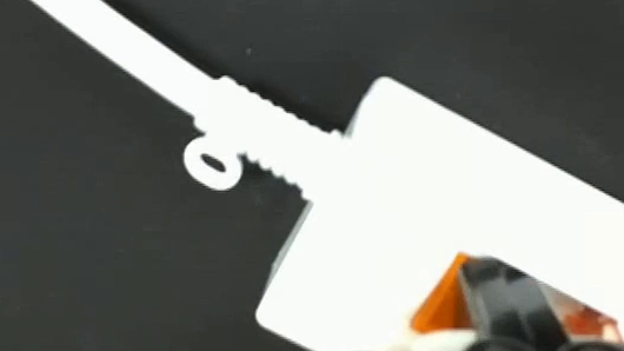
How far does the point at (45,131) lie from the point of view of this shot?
Approx. 21.5 centimeters
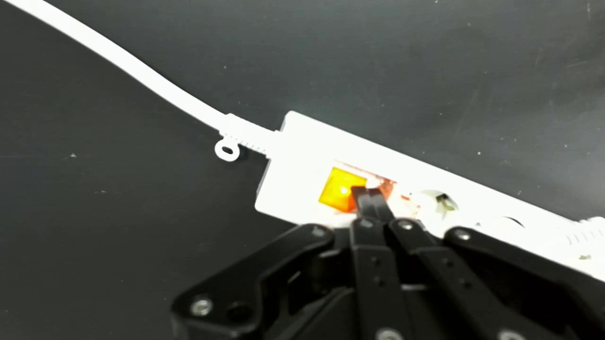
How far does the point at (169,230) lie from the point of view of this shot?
Approx. 22.0 centimeters
